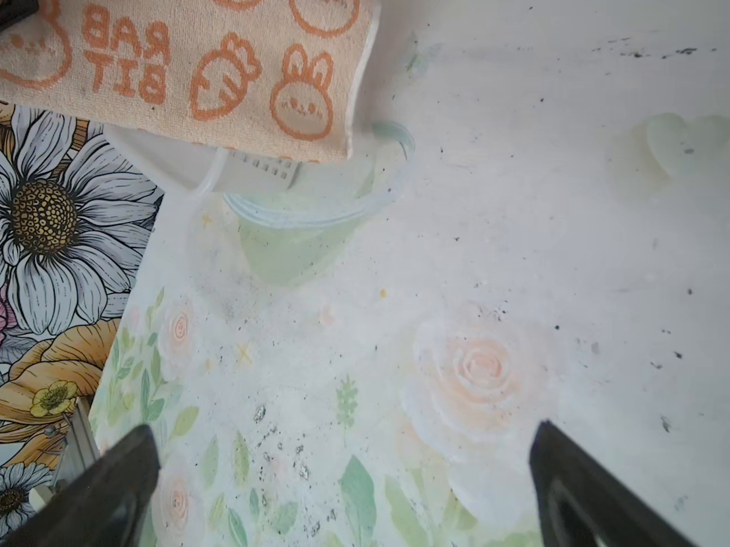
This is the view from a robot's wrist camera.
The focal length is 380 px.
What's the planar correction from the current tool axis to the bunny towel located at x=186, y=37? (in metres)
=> It's 0.099 metres left and 0.081 metres up in the gripper's frame.
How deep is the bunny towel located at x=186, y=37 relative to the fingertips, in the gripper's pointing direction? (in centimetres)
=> 21.4 centimetres from the fingertips.
